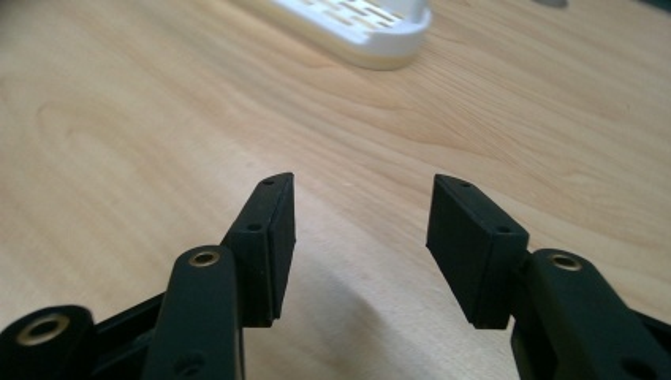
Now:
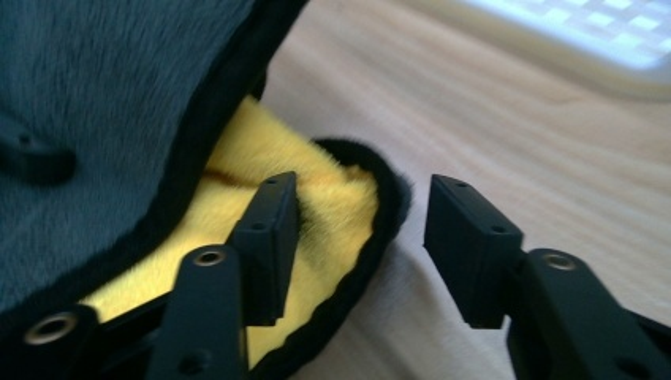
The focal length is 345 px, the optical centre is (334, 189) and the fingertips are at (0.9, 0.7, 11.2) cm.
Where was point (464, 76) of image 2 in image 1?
[249, 46]
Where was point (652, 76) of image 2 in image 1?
[368, 51]
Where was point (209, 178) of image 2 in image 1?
out of view
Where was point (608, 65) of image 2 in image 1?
[344, 42]
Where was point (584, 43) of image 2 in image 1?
[331, 27]
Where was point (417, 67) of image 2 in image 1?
[212, 37]
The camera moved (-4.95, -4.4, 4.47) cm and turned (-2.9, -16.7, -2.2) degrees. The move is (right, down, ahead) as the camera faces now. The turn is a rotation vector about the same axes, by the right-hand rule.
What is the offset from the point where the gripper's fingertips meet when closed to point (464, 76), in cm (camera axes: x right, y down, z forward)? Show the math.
Same point in image 1: (249, 46)
Lens distortion: small
Corrected for the turn = (249, 46) rotated by (2.9, 16.7, 2.2) degrees = (356, 28)
Shift in x = 356 − 464 = -108 px
Pixels from centre = 356 − 334 = 22 px
Depth = (focal length × move right − pixels from centre × move ahead) ÷ shift = (345 × (-4.95) − 22 × 4.47) ÷ (-108) = (-1707.75 − 98.34) ÷ (-108) = -1806.09 ÷ (-108) = 16.7 cm
Right of the camera = (x − centre x) × depth ÷ focal length = (464 − 334) × 16.7 ÷ 345 = 6.3 cm
Down from the camera = (y − centre y) × depth ÷ focal length = (76 − 189) × 16.7 ÷ 345 = -5.5 cm
From the fingertips = (right, down, depth) − fingertips = (6.3, -5.5, 16.7) − (0.9, 0.7, 11.2) = (5.4, -6.2, 5.5) cm
Is that point where the fingertips would close? no
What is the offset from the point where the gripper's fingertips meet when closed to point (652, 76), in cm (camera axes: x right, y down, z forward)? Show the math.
Same point in image 1: (368, 51)
Lens distortion: small
Corrected for the turn = (368, 51) rotated by (2.9, 16.7, 2.2) degrees = (484, 22)
Shift in x = 484 − 652 = -168 px
Pixels from centre = 484 − 334 = 150 px
Depth = (focal length × move right − pixels from centre × move ahead) ÷ shift = (345 × (-4.95) − 150 × 4.47) ÷ (-168) = (-1707.75 − 670.5) ÷ (-168) = -2378.25 ÷ (-168) = 14.2 cm
Right of the camera = (x − centre x) × depth ÷ focal length = (652 − 334) × 14.2 ÷ 345 = 13.1 cm
Down from the camera = (y − centre y) × depth ÷ focal length = (76 − 189) × 14.2 ÷ 345 = -4.7 cm
From the fingertips = (right, down, depth) − fingertips = (13.1, -4.7, 14.2) − (0.9, 0.7, 11.2) = (12.2, -5.4, 3.0) cm
Is that point where the fingertips would close? no
